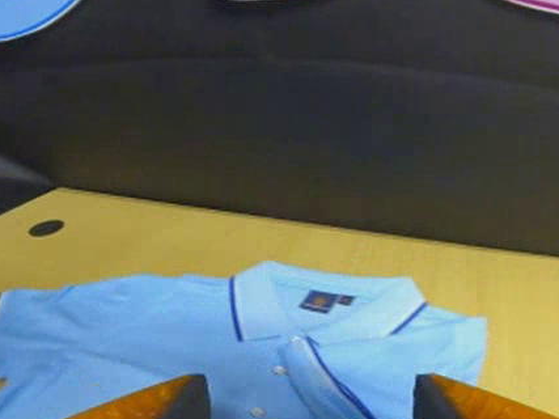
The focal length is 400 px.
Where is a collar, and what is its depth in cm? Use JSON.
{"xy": [393, 304], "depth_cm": 35.0}
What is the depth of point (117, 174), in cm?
51.0
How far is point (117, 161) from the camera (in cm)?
49.0
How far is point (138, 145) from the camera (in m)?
0.458
